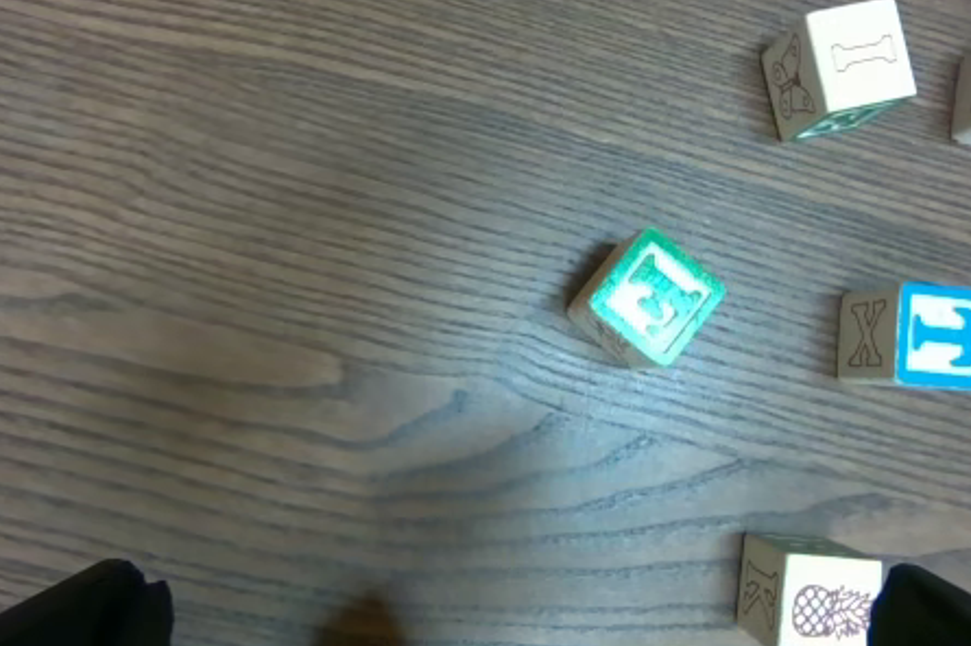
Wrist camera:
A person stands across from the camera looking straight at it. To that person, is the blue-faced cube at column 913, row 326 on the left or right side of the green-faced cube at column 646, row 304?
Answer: left
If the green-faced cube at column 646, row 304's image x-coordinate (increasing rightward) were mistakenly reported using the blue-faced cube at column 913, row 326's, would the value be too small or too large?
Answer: too large
